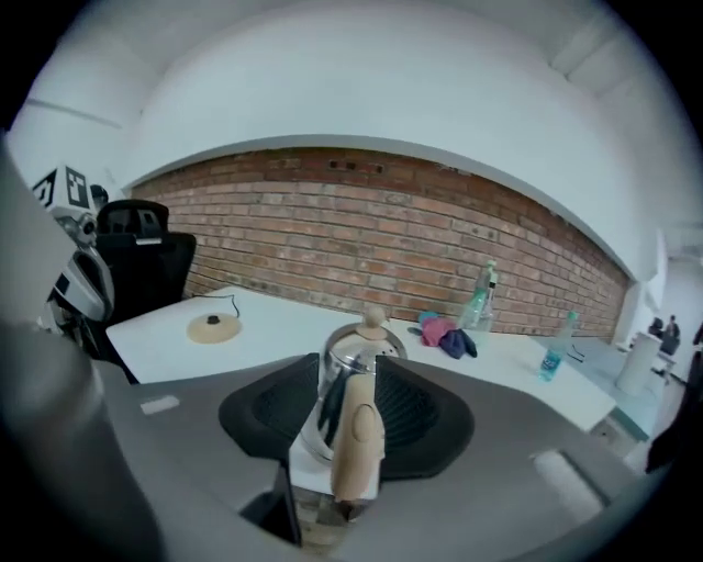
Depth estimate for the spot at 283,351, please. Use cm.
39.7 centimeters

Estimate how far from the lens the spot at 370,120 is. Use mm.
471 millimeters

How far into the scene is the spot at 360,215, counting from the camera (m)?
0.654 meters

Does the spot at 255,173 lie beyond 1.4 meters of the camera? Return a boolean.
False

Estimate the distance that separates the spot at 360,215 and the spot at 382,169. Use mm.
219 millimeters

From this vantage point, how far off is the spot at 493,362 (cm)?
40.5 centimeters

